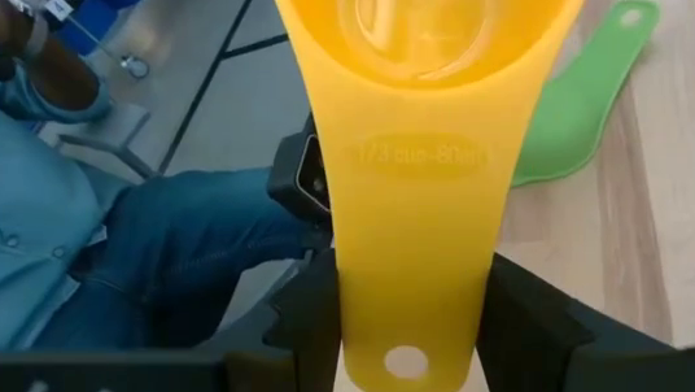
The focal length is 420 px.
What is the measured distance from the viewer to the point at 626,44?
24.0cm

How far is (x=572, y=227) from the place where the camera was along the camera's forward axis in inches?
8.32

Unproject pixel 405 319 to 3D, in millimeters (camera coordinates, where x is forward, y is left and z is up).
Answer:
(90, -12, -27)

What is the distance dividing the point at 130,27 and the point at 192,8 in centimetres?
58.5

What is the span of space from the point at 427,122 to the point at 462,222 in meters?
0.021

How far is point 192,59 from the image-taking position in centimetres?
255.5

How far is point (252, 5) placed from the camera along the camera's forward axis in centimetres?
253.6

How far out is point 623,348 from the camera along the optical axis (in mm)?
57

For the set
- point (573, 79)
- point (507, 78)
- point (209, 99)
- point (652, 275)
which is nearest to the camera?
point (507, 78)

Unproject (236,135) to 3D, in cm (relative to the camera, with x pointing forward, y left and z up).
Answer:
(191.0, 50.1, 27.3)

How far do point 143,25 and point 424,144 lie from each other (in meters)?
3.824

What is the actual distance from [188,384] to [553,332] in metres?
0.052

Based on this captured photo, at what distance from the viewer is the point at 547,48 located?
0.062 metres

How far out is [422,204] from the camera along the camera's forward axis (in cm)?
7.7

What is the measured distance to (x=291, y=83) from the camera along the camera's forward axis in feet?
6.275

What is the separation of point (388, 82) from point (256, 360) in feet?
0.160

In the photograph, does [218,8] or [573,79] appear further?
[218,8]

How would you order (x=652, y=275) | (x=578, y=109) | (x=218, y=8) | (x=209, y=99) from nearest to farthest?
(x=652, y=275) → (x=578, y=109) → (x=209, y=99) → (x=218, y=8)

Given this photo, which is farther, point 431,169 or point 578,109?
point 578,109

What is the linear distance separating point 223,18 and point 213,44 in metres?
0.248

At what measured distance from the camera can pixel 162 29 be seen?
3.063 meters

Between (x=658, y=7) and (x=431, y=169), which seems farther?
(x=658, y=7)

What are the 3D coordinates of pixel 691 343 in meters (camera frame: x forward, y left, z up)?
(0.166, -0.140, -0.060)
